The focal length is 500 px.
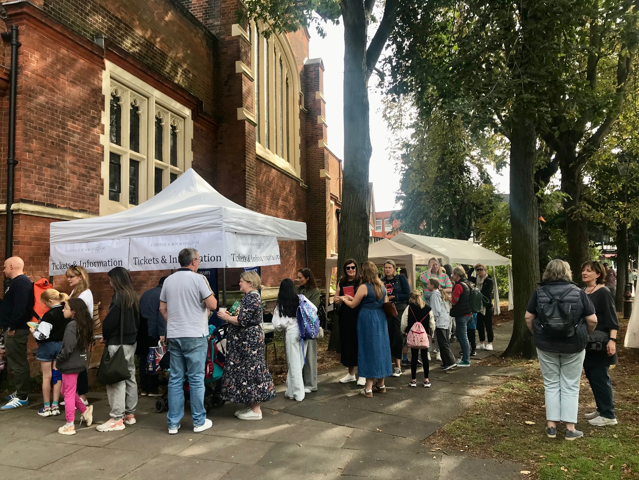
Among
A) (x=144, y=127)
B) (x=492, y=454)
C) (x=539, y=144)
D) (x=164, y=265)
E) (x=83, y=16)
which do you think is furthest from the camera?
(x=539, y=144)

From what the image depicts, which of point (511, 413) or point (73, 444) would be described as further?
point (511, 413)

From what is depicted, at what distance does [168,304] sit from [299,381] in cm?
210

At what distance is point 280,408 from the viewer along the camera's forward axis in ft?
19.1

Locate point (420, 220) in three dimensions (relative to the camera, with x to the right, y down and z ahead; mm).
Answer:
(7380, -1402, 36312)

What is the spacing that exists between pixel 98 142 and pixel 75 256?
2538 millimetres

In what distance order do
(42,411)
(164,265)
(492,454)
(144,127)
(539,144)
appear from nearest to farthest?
(492,454) < (42,411) < (164,265) < (144,127) < (539,144)

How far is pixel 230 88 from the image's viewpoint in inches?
516

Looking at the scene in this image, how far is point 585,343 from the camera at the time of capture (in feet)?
14.9

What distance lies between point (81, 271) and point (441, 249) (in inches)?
444

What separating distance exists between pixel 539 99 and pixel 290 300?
5.36m

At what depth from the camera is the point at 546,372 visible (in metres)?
4.75

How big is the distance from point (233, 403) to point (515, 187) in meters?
6.19

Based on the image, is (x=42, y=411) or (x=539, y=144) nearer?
(x=42, y=411)

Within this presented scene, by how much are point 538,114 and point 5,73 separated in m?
8.05

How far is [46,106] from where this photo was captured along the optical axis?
298 inches

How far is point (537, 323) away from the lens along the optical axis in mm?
4684

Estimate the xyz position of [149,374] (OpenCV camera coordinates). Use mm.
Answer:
(-2138, 1684, 6246)

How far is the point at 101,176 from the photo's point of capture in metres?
8.73

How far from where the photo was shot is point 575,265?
497 inches

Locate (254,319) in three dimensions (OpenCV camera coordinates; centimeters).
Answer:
(-69, 85, 535)

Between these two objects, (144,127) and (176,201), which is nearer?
(176,201)

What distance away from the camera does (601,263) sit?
536 cm
